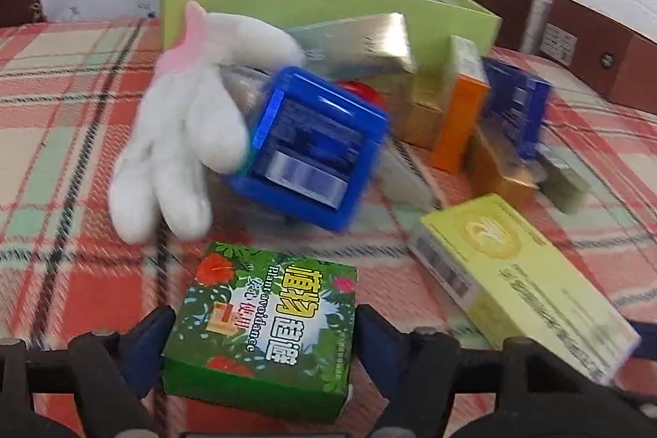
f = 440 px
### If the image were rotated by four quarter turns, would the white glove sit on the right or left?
Left

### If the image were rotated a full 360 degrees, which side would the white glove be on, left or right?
Left

